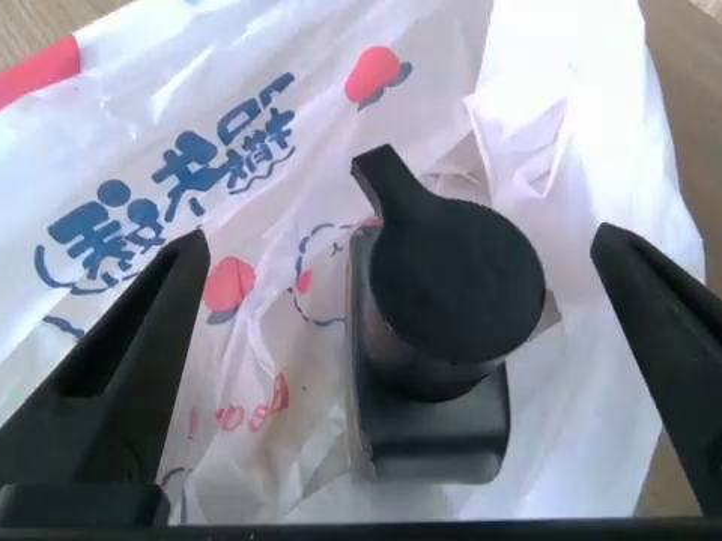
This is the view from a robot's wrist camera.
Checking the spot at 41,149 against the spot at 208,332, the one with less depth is the spot at 41,149.
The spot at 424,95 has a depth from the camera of 20 cm.
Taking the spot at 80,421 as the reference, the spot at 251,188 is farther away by 13 cm.
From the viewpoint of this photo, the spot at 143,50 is 13 cm away.
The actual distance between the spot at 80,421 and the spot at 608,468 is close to 15 cm.
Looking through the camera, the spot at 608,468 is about 15 cm away.
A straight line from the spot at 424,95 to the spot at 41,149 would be 14 cm long.
